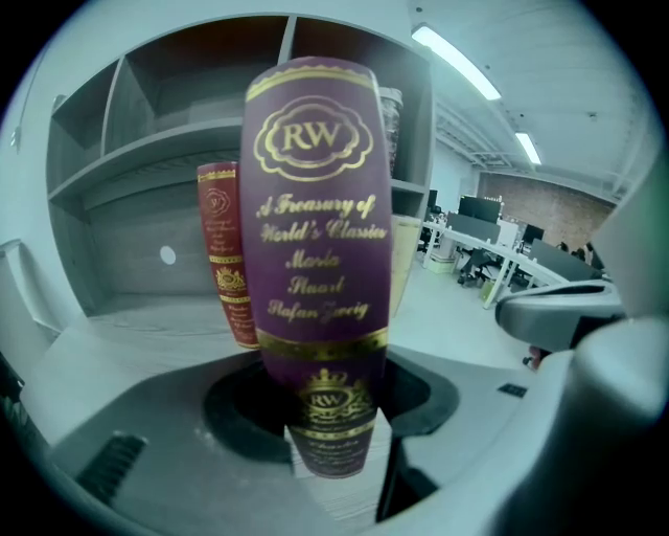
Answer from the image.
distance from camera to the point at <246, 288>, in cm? 18.9
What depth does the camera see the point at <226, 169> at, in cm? 12.7
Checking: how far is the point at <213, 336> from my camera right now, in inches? 9.3
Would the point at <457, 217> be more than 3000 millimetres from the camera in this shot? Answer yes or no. no
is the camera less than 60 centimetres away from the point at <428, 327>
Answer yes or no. yes
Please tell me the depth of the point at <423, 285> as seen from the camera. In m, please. 1.916
